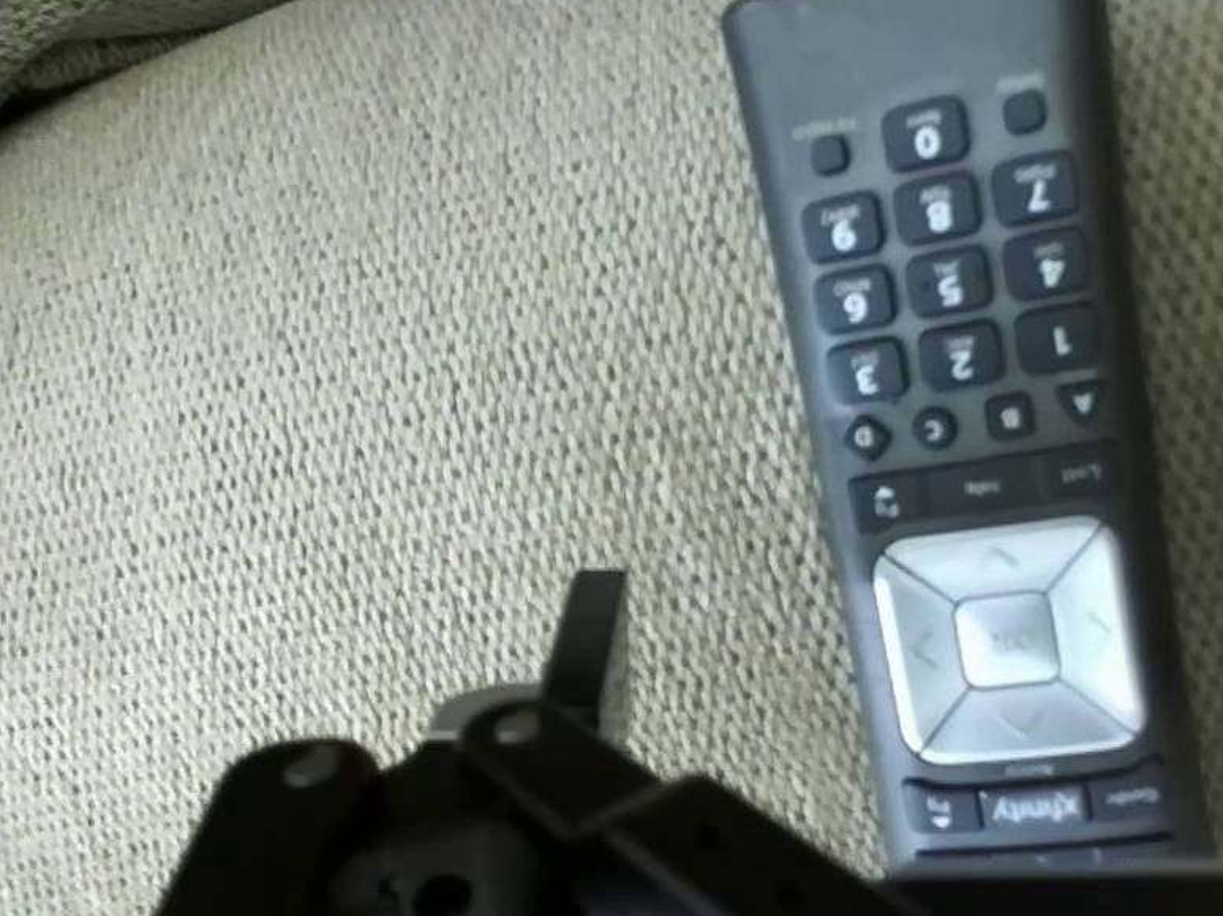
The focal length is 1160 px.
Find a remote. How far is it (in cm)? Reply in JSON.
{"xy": [918, 60], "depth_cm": 15.1}
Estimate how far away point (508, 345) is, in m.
0.200
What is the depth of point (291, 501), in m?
0.210
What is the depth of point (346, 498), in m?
0.207
